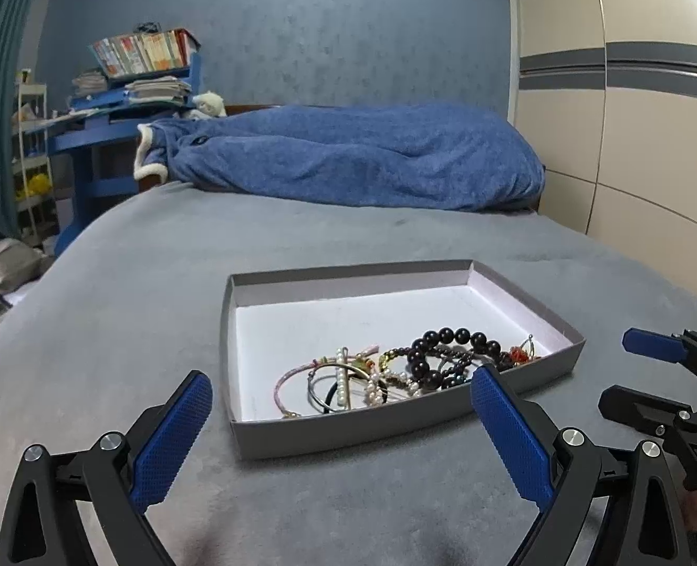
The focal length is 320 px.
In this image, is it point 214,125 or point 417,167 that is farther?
point 214,125

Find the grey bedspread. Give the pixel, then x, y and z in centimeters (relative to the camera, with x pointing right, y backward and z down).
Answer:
(133, 302), at (-23.5, -29.7, 2.2)

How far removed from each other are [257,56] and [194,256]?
154.1cm

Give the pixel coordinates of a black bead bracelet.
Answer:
[448,339]

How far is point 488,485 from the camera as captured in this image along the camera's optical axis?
0.148m

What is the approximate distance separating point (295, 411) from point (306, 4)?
6.424ft

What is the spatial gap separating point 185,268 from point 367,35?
1.748 metres

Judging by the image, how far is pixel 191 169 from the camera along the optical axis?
84.9cm

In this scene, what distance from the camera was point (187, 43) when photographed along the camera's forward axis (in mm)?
1140

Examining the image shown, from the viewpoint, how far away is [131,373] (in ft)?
0.671

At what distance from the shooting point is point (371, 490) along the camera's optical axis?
149mm

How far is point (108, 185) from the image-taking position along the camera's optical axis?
1.337 meters

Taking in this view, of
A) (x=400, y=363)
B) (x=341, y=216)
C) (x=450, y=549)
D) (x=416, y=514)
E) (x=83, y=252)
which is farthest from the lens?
(x=341, y=216)

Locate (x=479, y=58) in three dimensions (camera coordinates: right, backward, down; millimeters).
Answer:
(843, -1569, -1427)

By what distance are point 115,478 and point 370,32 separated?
6.588 ft

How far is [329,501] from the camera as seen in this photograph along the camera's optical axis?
0.463ft

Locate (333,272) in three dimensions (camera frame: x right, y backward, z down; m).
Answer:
(-0.015, -0.335, -0.011)

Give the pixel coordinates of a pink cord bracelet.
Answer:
(285, 386)

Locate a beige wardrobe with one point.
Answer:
[658,145]

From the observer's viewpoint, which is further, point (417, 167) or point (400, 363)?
point (417, 167)

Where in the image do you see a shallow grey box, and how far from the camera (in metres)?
(395, 431), 0.180 metres

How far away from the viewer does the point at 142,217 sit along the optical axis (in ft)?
1.773

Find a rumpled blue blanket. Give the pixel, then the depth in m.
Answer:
[343, 166], 0.942 m
